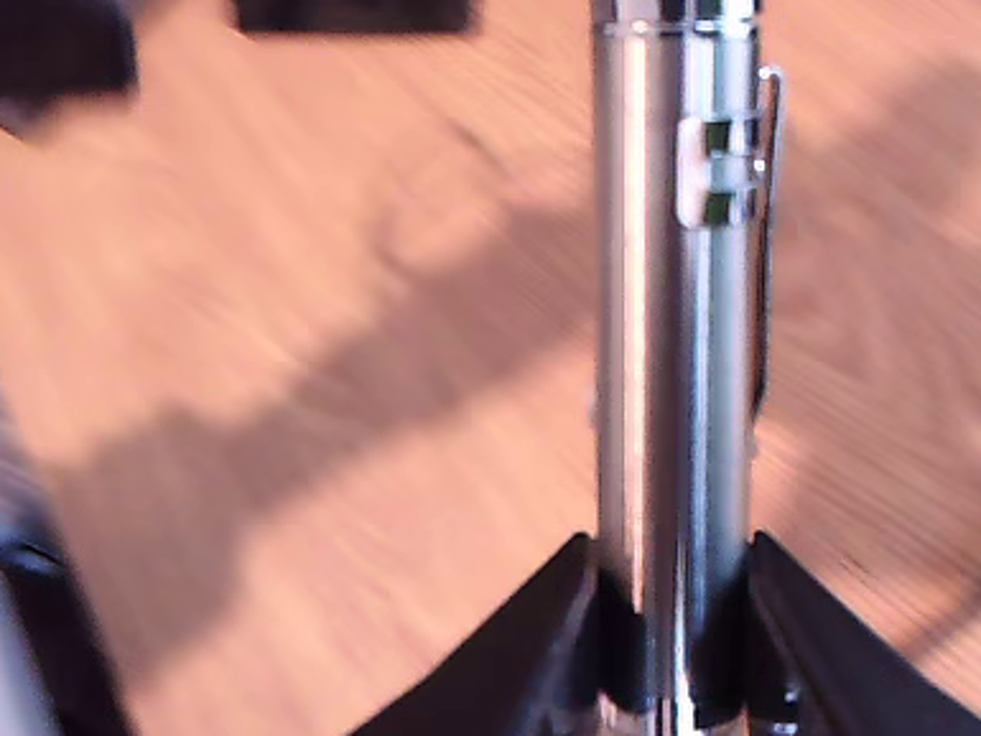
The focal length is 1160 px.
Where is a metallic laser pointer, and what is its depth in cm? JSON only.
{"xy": [689, 110], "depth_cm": 10.6}
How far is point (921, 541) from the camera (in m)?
0.35
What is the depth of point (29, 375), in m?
0.52
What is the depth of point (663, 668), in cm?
11.8
